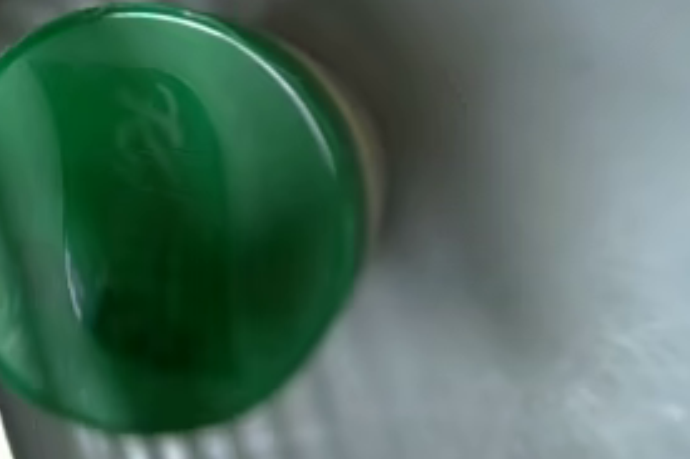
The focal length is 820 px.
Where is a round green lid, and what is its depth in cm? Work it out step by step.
Pixel: (154, 201)
Edges: (150, 6), (150, 432)
Size in the image = 432 - 6 = 426 px
Real size ~ 6.3 cm
Distance = focal length * real size / size in the image = 820 * 6.3 / 426 = 12.1 cm
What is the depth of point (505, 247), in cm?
19.3
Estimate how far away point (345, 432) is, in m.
0.205
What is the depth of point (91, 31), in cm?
11.7
